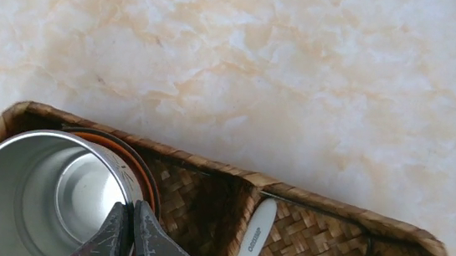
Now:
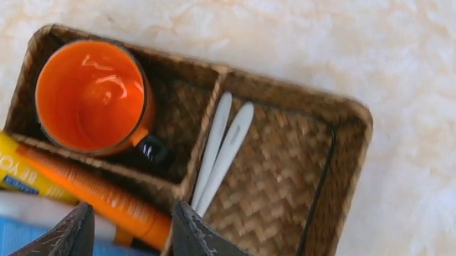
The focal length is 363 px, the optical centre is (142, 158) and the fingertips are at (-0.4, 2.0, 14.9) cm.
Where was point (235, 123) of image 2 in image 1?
[254, 224]
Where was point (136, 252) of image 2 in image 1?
out of view
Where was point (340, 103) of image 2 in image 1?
[404, 231]
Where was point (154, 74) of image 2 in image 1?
[155, 157]
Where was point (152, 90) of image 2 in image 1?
[155, 183]
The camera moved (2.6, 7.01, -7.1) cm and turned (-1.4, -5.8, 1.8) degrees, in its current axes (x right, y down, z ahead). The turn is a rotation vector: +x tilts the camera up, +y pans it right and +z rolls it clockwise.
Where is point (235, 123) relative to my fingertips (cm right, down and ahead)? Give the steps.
In image 1: (254, 224)
Lens distortion: small
With the camera's turn undone = (254, 224) rotated by (1.4, 5.8, -1.8) degrees = (297, 213)
Parallax in y = 213 − 123 = 90 px
Pixels from centre = 213 − 158 = 55 px
Depth = (focal length × move down − pixels from centre × move ahead) / parallax = (363 × 7.01 − 55 × (-7.1)) / 90 = (2544.63 − (-390.5)) / 90 = 2935.13 / 90 = 32.6 cm
Right of the camera = (x − centre x) × depth / focal length = (235 − 142) × 32.6 / 363 = 8.4 cm
Down from the camera = (y − centre y) × depth / focal length = (123 − 158) × 32.6 / 363 = -3.1 cm
From the fingertips = (right, down, depth) − fingertips = (8.4, -3.1, 32.6) − (-0.4, 2.0, 14.9) = (8.8, -5.1, 17.7) cm
Would the fingertips close on that exact spot? no
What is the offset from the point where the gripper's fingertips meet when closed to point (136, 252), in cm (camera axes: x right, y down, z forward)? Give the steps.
In image 1: out of view, so can't triangulate
Estimated depth ≈ 31.3 cm
Right of the camera = (x − centre x) × depth / focal length = (136 − 142) × 31.3 / 363 = -0.5 cm
Down from the camera = (y − centre y) × depth / focal length = (252 − 158) × 31.3 / 363 = 8.1 cm
From the fingertips = (right, down, depth) − fingertips = (-0.5, 8.1, 31.3) − (-0.4, 2.0, 14.9) = (-0.1, 6.1, 16.4) cm
Would the fingertips close on that exact spot? no
